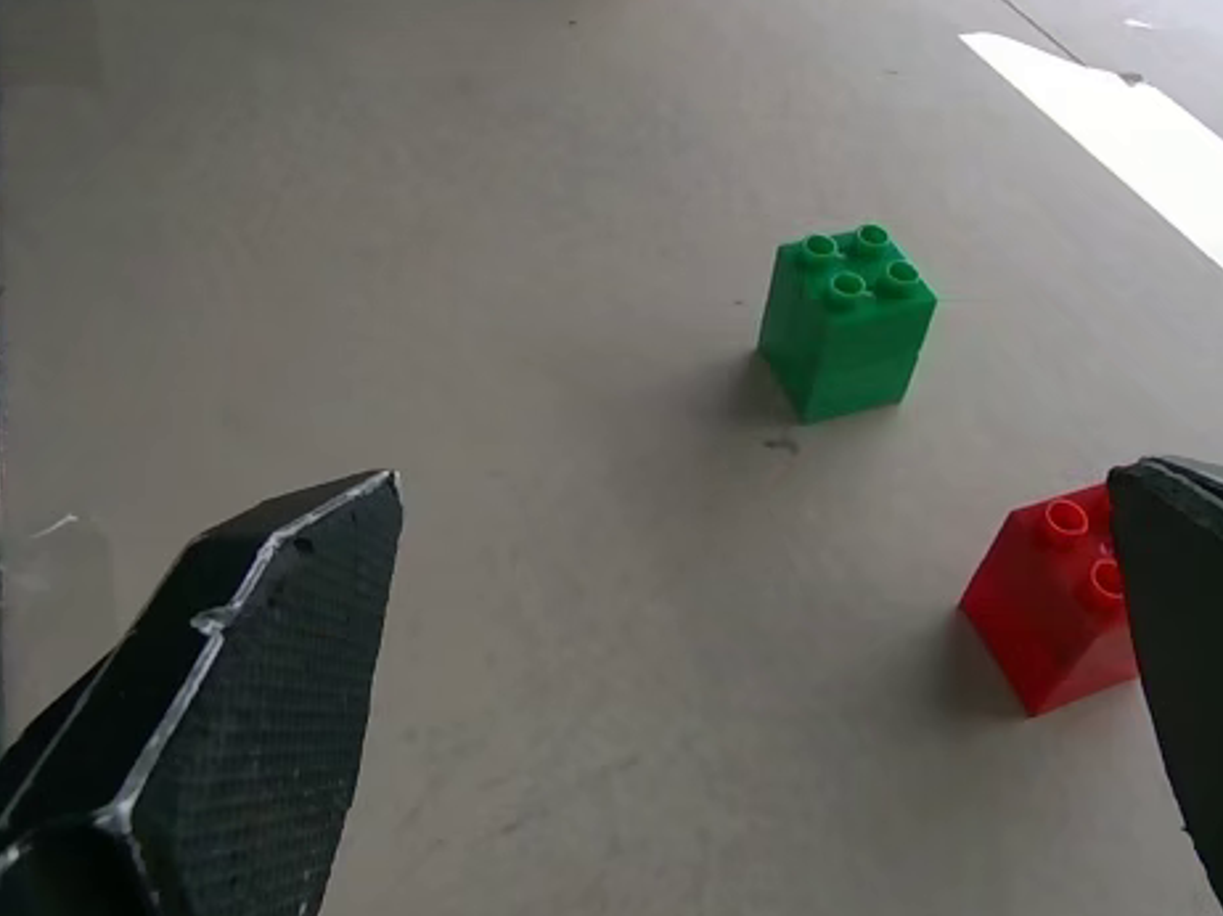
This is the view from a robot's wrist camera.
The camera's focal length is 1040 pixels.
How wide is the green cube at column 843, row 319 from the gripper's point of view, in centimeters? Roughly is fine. 5 centimeters
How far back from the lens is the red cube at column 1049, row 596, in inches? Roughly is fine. 8 inches
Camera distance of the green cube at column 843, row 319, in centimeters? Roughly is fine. 25 centimeters
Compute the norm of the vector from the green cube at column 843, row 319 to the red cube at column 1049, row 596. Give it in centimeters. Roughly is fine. 8 centimeters
